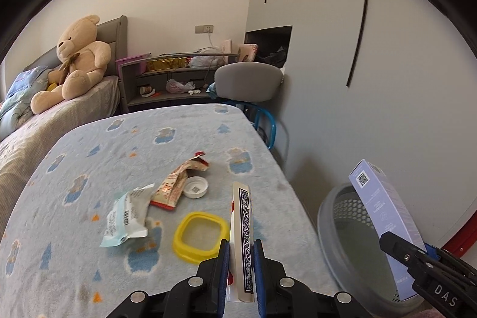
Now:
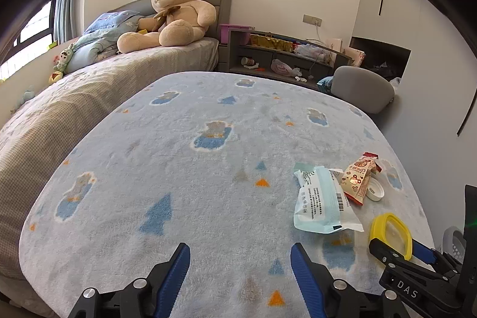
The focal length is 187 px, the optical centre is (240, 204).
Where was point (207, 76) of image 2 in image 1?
[89, 127]
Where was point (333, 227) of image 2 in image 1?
[121, 239]
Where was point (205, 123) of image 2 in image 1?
[73, 180]
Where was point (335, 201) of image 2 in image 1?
[122, 218]
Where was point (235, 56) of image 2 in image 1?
[133, 88]
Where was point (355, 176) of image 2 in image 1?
[166, 184]
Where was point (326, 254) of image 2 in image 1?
[131, 260]
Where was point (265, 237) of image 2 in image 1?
[91, 257]
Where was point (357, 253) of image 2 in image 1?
[161, 254]
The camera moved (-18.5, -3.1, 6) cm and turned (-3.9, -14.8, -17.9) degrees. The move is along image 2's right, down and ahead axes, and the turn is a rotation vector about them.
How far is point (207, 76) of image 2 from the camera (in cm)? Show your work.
In image 1: (89, 127)
Lens distortion: too large to triangulate
Depth ≈ 46.8 cm
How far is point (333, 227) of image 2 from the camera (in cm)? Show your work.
In image 1: (121, 239)
Lens distortion: too large to triangulate
Depth ≈ 16.1 cm
